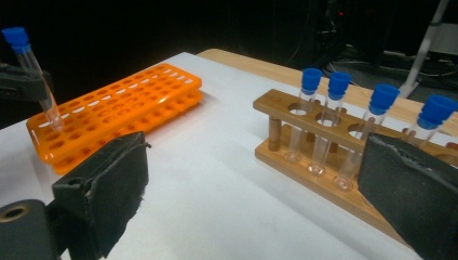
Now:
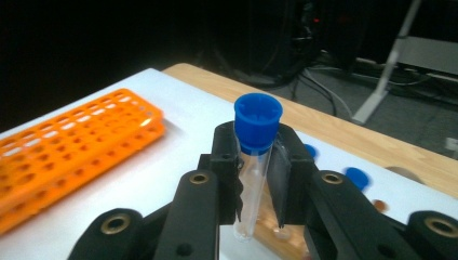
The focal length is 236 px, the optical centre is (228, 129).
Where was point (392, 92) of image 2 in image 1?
[424, 84]
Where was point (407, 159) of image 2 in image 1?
hidden
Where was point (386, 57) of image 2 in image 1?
[417, 48]
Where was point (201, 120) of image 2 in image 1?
[235, 91]
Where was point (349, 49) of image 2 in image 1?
[376, 40]
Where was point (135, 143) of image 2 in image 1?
[177, 106]
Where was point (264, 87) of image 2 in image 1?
hidden
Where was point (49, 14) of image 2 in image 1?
[90, 12]
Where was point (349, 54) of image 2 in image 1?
[376, 47]
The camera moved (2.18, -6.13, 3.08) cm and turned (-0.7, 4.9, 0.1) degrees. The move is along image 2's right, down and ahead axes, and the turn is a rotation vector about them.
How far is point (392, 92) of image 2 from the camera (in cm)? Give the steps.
Match in image 1: (424, 84)
Lens distortion: small
Corrected for the turn = (424, 84) rotated by (0.7, -4.9, -0.1) degrees = (392, 84)
Shift in y = 84 − 92 = -8 px, too small to triangulate
Depth by eye ≈ 157.5 cm
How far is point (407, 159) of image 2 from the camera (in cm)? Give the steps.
Match in image 1: hidden, so can't triangulate
Depth by eye ≈ 34.3 cm
